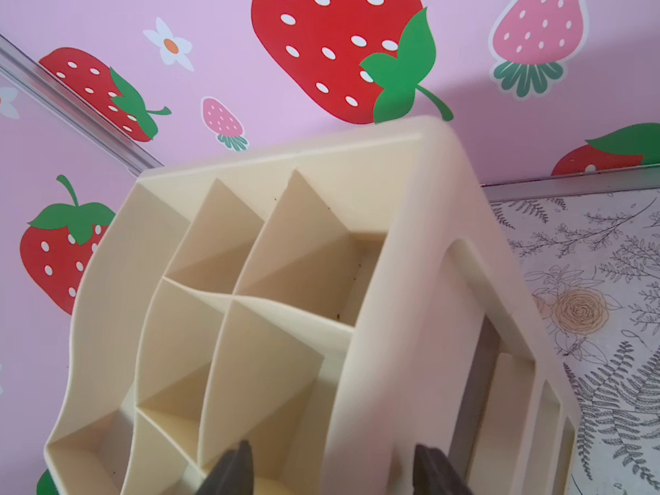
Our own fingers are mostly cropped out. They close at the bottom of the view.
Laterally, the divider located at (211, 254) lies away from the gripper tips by 6.0 centimeters to the left.
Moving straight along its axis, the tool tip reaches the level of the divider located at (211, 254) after 10.3 centimeters.
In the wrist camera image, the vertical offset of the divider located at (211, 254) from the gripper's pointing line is 1.1 centimeters up.
